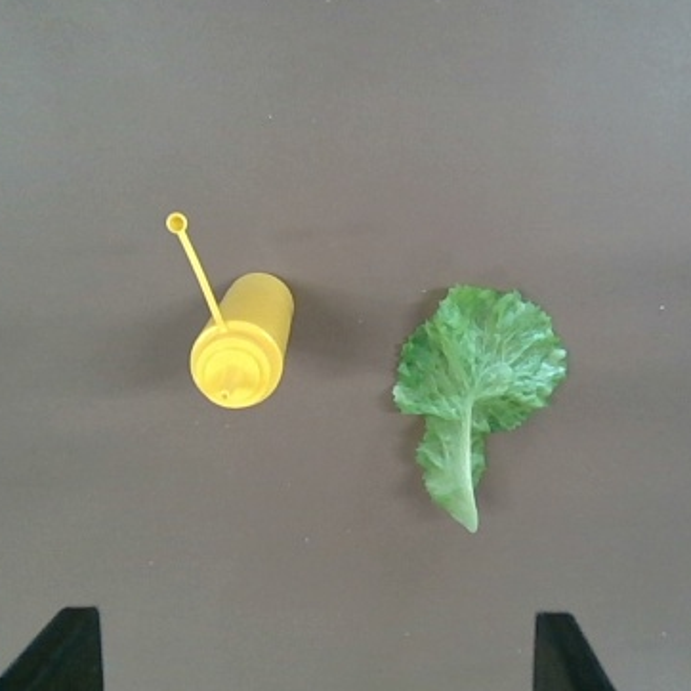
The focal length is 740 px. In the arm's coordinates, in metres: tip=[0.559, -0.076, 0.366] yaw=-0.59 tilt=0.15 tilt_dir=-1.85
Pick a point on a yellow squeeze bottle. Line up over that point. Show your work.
Yellow squeeze bottle: pixel (239, 348)
Where the gripper would land: (327, 310)
Error right in the picture ≈ -0.042 m
Error up in the picture ≈ 0.011 m (measured parallel to the ground, though from here the point appears below the landing spot)
Picture right, in the arm's axes = (cos(yaw), sin(yaw)) = (cos(-0.59), sin(-0.59)) = (0.831, -0.556)
Picture up, in the arm's axes = (-sin(yaw), cos(yaw)) = (0.556, 0.831)
Move = error right × picture right + error up × picture up = -0.042 × (0.831, -0.556) + 0.011 × (0.556, 0.831) = (-0.029, 0.032) m
Goal = tip + move = (0.559, -0.076) + (-0.029, 0.032) = (0.530, -0.044) m
Distance to move = √((-0.029)² + 0.032²) = 0.043 m
Lined up already (within 0.02 m)? 0.043 ≥ 0.02, so no
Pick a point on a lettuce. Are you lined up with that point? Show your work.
Lettuce: pixel (485, 361)
Where the gripper would land: (327, 310)
Error right in the picture ≈ 0.109 m
Error up in the picture ≈ -0.034 m
Picture right, in the arm's axes = (cos(yaw), sin(yaw)) = (cos(-0.59), sin(-0.59)) = (0.831, -0.556)
Picture up, in the arm's axes = (-sin(yaw), cos(yaw)) = (0.556, 0.831)
Move = error right × picture right + error up × picture up = 0.109 × (0.831, -0.556) + (-0.034) × (0.556, 0.831) = (0.072, -0.089) m
Goal = tip + move = (0.559, -0.076) + (0.072, -0.089) = (0.631, -0.165) m
Distance to move = √(0.072² + (-0.089)²) = 0.114 m
Lined up (within 0.02 m)? 0.114 ≥ 0.02, so no
